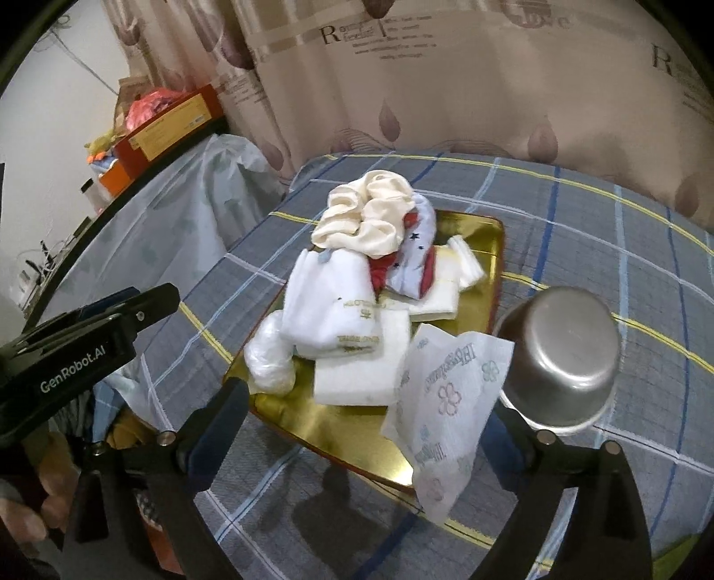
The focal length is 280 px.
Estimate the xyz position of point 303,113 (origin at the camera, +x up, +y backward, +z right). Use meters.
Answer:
(0.389, -0.459, -0.107)

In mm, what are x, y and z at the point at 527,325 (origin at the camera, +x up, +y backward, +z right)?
(-16, -164, 119)

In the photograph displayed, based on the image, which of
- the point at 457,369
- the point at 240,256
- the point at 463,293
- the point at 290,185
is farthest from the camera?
the point at 290,185

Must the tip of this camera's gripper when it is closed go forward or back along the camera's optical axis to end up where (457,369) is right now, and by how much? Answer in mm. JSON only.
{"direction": "back", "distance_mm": 30}

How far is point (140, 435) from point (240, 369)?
63.7 cm

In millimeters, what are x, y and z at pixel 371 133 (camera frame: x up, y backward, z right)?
(349, -489, 31)

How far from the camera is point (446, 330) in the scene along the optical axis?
218 millimetres

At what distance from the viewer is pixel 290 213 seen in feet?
1.401

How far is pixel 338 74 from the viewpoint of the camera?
1.297ft

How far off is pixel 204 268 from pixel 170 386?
555mm

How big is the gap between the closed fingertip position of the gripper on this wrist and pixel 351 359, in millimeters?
63

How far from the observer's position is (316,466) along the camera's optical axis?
17.9 cm

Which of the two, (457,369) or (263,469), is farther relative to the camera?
(263,469)

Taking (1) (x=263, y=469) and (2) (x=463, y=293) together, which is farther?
(2) (x=463, y=293)

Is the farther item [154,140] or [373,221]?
[154,140]

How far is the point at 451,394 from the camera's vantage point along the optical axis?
0.099 meters

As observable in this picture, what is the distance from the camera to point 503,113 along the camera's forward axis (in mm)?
300

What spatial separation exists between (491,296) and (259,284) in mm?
267

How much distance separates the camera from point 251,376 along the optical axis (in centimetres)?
20.4

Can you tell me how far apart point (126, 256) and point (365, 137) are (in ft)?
2.236

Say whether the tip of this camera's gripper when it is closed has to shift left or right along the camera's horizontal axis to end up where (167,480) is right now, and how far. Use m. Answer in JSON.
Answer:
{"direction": "left", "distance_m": 0.051}

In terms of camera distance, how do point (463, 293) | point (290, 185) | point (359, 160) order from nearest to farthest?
point (463, 293) < point (359, 160) < point (290, 185)

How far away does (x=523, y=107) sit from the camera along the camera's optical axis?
269 millimetres

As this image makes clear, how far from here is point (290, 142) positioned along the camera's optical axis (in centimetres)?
50.2

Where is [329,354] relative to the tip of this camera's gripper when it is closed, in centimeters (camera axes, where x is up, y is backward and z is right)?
(0.0, -6.3, -2.0)

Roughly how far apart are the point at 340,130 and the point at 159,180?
512mm

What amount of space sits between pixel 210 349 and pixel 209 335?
23 mm
